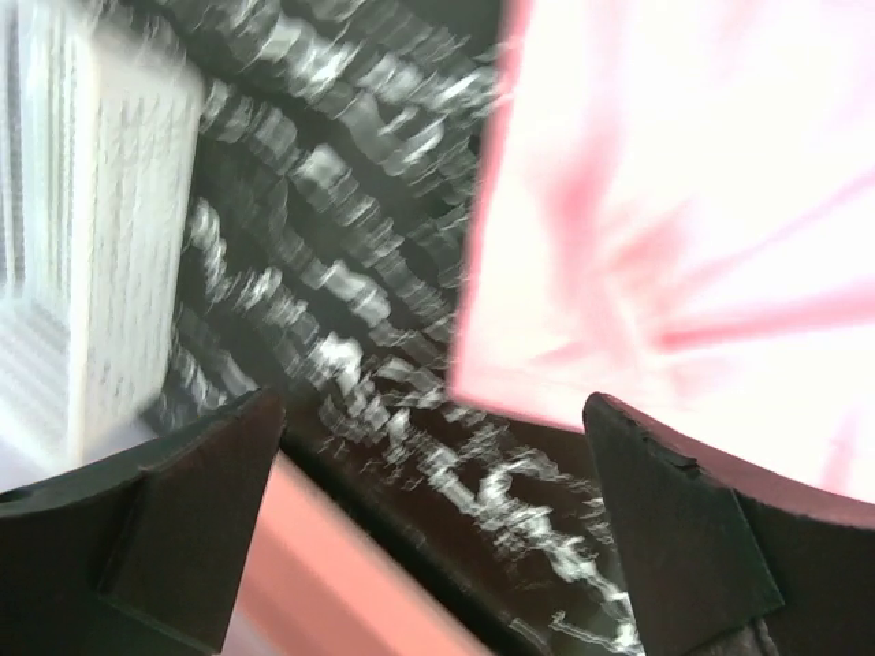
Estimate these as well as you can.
What's the horizontal offset of the white perforated basket at <99, 126> from the tool tip in this view?
1. left by 18.5 cm 2. right by 18.5 cm
1
Please report the left/right offset of the pink cloth at <673, 246> from the gripper.
1. right by 11.3 cm 2. left by 11.3 cm
1
Would the pink cloth at <673, 246> remain out ahead of the end effector after it moves 20 cm forward?
1. Yes 2. No
2
